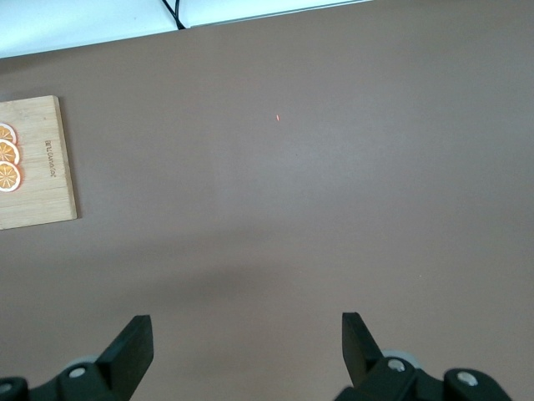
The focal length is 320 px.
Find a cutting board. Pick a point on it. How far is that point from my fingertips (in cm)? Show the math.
Where the fingertips would meet: at (247, 319), depth ≈ 16.4 cm
Cutting board: at (36, 184), depth ≈ 60.8 cm
Ahead = object depth - fingertip depth = 60.8 - 16.4 = 44.4 cm
Right of the fingertips ≈ -43.2 cm
Down from the fingertips ≈ -9.3 cm
Distance = sqrt(ahead^2 + right^2 + down^2) = sqrt(44.4^2 + (-43.2)^2 + (-9.3)^2) = 62.6 cm
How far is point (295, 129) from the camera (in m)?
0.615
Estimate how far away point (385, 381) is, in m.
0.097
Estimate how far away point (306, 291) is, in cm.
62.6
